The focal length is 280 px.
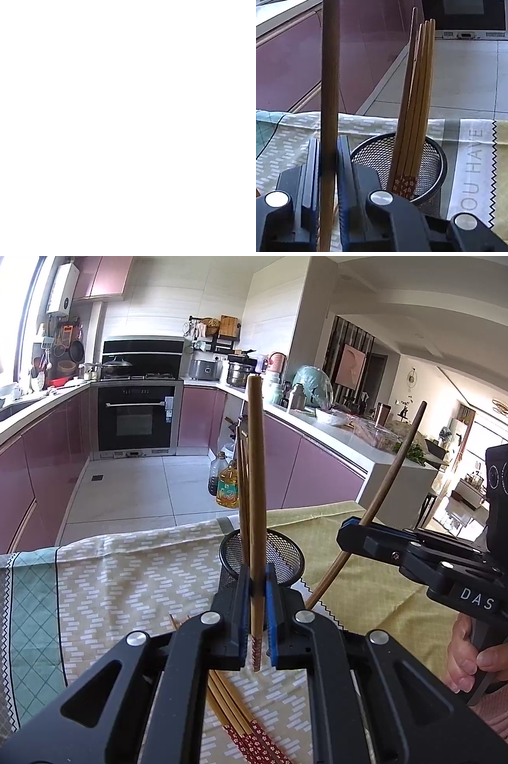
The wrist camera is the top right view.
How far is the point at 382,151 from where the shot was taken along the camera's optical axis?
10.29 inches

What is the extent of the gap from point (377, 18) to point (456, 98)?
2.330ft

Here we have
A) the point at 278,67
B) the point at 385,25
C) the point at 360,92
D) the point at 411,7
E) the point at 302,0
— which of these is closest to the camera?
the point at 278,67

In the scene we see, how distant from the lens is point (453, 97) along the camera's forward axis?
1678 millimetres

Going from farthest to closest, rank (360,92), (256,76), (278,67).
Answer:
(360,92), (278,67), (256,76)

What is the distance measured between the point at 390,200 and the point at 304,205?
0.026 m

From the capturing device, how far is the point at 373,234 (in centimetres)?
7.6

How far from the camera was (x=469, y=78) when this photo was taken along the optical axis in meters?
1.807

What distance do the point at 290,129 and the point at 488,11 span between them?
214.9cm

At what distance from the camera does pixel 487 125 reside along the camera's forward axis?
1.186 ft

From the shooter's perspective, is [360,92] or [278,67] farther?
[360,92]

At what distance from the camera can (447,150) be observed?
35.0 centimetres

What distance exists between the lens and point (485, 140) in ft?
1.134

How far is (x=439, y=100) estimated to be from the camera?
1.683m

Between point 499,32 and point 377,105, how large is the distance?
1.296m

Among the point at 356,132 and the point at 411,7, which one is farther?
the point at 411,7

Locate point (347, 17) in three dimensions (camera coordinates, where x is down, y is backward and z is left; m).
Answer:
(-0.565, -1.341, 0.166)

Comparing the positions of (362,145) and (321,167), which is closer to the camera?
(321,167)

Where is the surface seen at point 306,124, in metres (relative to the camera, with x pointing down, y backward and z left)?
(-0.001, -0.429, 0.121)

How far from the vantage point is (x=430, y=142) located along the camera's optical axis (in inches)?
9.56

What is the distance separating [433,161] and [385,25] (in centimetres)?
170.1

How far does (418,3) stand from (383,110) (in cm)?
113.6

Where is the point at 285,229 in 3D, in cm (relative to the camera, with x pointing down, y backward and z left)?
(3.1, -7.3, 2.6)
